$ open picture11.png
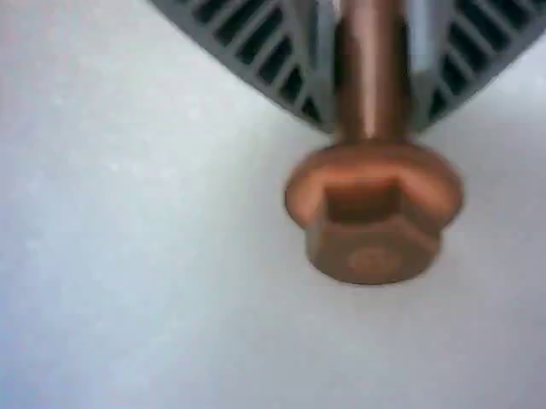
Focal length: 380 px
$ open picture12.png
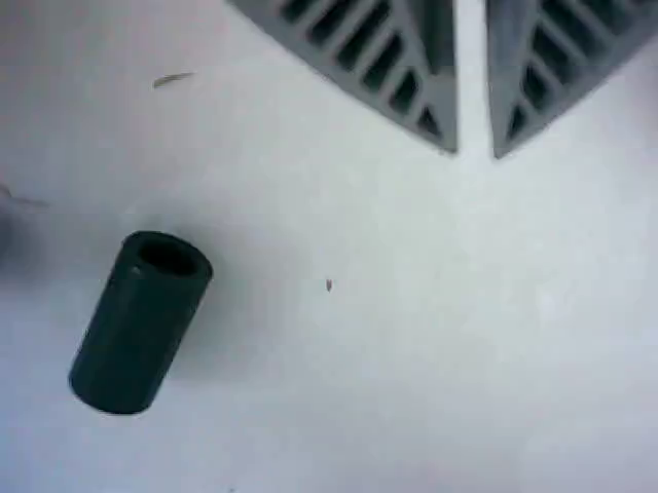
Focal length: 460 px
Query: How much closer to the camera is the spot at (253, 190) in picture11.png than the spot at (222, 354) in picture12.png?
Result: 2.4 inches
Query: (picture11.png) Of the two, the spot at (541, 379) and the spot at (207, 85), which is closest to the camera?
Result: the spot at (207, 85)
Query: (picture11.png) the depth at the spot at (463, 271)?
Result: roughly 4.9 inches
